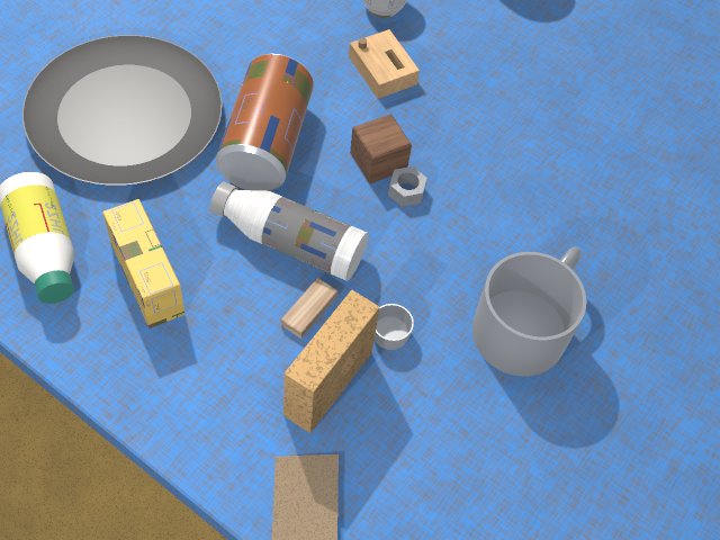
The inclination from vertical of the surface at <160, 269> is 90 degrees.
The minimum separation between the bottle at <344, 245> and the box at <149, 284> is 5.8 centimeters.
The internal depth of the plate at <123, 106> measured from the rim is 1.1 centimeters.
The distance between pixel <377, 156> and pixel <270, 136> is 10.1 centimeters.
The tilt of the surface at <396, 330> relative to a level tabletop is 0 degrees.
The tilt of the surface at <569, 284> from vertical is 0 degrees.
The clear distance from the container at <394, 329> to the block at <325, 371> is 0.7 centimeters.
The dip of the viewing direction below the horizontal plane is 58 degrees.
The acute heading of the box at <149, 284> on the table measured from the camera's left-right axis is 63 degrees.
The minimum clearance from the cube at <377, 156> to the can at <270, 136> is 4.8 centimeters.
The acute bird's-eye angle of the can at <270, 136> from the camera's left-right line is 78 degrees.
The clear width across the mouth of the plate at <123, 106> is 18.7 centimeters.
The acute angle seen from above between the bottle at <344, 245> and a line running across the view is 25 degrees.
